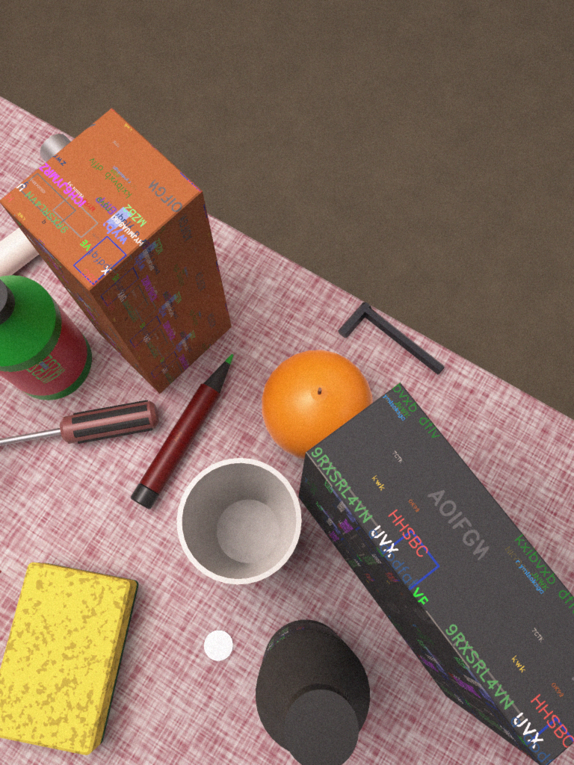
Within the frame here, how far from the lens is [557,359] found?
130.8 centimetres

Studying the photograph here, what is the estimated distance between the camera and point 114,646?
0.489 meters

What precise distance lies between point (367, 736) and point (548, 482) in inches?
8.85

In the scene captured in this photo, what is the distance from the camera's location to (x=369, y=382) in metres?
0.570

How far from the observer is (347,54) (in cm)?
147.2

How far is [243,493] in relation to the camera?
0.522m

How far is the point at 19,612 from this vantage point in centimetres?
49.3

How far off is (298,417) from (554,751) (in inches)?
9.69

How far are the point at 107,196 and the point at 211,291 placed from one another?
0.420 feet

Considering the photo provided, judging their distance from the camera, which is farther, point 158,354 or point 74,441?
point 74,441

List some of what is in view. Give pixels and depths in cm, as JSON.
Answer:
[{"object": "bottle", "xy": [312, 693], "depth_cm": 29.7}, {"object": "hex key", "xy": [390, 332], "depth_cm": 57.2}]

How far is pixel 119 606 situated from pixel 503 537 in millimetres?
275

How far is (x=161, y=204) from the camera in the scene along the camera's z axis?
374 millimetres

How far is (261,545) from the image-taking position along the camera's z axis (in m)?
0.533

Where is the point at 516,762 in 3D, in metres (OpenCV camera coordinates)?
(0.156, 0.259, 0.501)

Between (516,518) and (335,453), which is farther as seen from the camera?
(516,518)

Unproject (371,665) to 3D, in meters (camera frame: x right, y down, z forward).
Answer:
(0.059, 0.199, 0.516)
